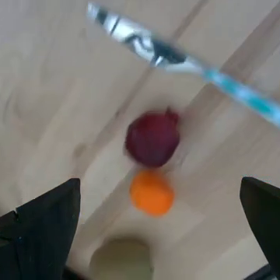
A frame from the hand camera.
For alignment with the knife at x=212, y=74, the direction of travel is right.
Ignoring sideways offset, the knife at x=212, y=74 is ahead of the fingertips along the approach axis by 126 millimetres.
